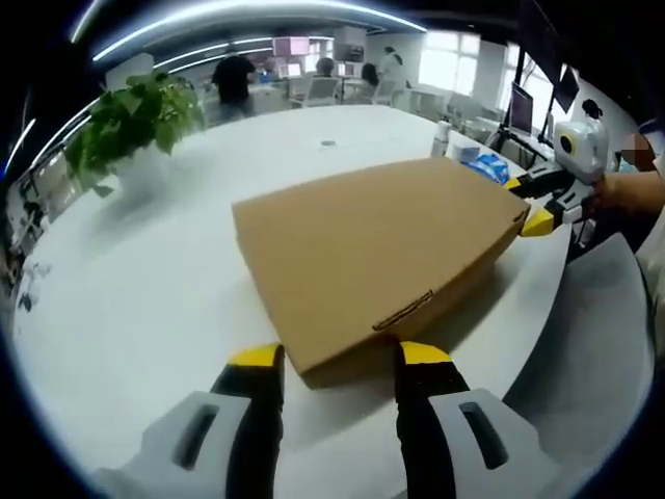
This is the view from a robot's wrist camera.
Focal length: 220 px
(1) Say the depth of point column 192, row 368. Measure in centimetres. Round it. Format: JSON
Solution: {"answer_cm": 15}
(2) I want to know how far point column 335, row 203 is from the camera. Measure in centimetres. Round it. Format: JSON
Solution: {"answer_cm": 16}
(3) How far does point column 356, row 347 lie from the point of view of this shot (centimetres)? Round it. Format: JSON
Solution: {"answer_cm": 9}
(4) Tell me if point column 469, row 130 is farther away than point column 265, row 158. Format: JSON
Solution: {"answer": true}
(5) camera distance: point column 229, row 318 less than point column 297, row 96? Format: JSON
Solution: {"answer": true}
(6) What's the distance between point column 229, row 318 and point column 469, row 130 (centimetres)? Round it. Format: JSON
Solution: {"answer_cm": 286}
